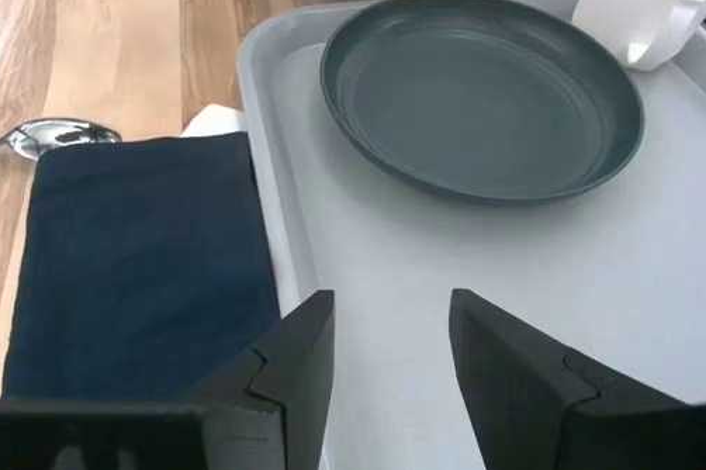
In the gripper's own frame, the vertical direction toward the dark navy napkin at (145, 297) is down.
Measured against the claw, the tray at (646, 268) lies right.
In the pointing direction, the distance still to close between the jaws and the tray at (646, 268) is 13 cm.
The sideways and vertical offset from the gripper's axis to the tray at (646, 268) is 15 cm right and 5 cm down.
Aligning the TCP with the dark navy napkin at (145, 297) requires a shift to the left.
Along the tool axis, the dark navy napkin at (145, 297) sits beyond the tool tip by 9 cm.
